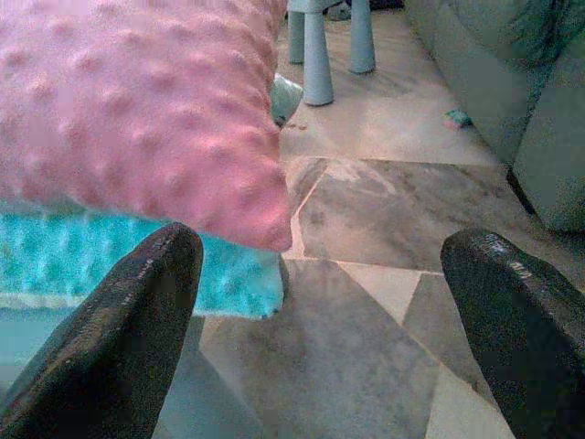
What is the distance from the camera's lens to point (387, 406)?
0.498 metres

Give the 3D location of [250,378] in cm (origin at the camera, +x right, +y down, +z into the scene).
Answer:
(-6.2, 23.4, 53.5)

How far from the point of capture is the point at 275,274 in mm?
193

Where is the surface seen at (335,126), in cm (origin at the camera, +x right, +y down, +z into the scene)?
(11.3, -24.0, 101.2)

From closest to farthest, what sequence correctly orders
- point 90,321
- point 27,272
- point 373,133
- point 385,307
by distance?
point 90,321, point 27,272, point 385,307, point 373,133

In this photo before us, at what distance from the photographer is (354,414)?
491 mm

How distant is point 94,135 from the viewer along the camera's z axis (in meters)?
0.139

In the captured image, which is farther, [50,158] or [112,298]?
[50,158]

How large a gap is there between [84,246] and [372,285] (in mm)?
540

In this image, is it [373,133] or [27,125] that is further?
[373,133]

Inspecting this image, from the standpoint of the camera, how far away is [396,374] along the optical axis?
0.529 meters

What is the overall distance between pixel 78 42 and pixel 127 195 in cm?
6.5

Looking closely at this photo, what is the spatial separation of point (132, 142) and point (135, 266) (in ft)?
0.267

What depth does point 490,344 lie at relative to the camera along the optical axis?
0.082 metres

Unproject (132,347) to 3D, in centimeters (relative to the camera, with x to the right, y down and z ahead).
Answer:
(-2.7, 2.3, 6.3)

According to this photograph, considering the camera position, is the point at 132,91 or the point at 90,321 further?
the point at 132,91

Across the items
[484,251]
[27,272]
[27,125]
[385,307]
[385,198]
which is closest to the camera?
[484,251]

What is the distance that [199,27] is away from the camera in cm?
17.1

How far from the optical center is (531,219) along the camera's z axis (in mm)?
724

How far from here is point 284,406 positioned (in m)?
0.502

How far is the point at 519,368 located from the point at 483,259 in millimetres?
22

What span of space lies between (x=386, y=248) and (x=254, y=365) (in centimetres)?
32.8

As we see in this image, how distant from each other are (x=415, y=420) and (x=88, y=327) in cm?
52.8
